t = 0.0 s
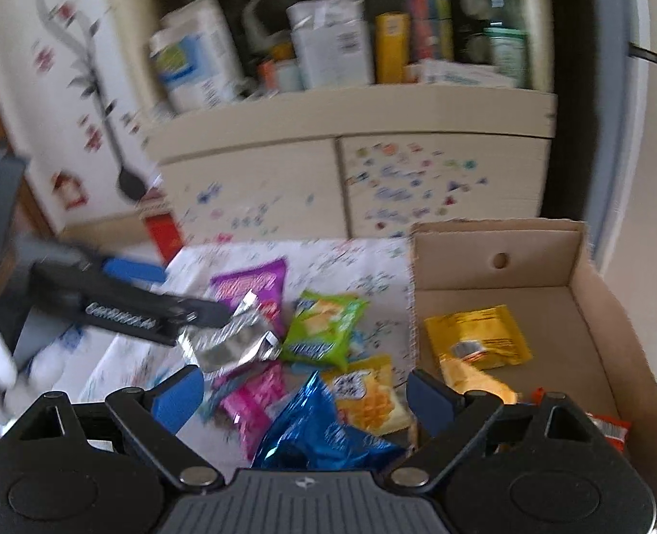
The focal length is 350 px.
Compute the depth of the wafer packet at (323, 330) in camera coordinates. Roughly 324mm from the viewpoint.
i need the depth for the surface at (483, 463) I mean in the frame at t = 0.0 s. The surface at (483, 463) sits about 55mm away.
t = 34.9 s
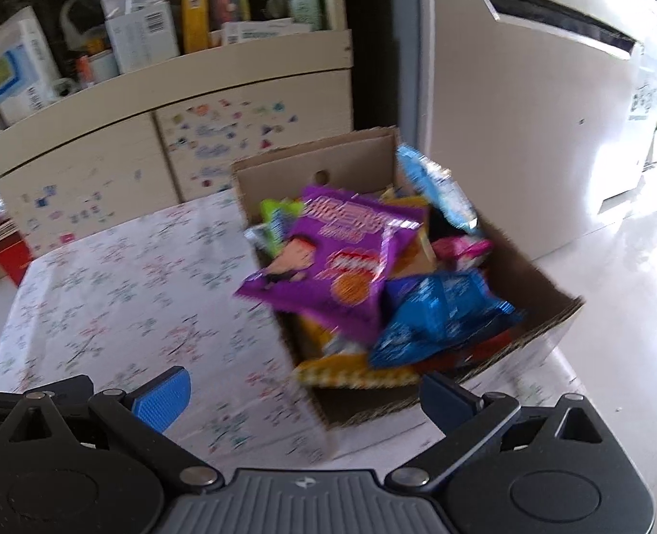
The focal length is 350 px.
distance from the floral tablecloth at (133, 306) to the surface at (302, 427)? They're about 222mm apart.
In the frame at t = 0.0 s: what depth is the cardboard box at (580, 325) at It's about 293mm away.
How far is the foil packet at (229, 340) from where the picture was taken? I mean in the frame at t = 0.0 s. 302mm or so.
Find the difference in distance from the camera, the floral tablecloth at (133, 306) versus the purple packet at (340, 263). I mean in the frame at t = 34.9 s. The floral tablecloth at (133, 306) sits 113mm further back.
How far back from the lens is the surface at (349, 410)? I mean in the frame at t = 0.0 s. Roughly 265mm.
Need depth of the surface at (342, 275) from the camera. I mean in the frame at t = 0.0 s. Roughly 434mm.
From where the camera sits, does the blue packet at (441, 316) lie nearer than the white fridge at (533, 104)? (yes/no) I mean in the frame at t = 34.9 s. Yes
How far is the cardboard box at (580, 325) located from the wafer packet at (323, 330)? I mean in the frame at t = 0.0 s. Roughly 264mm.
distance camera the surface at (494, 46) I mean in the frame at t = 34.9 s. The depth is 363mm.
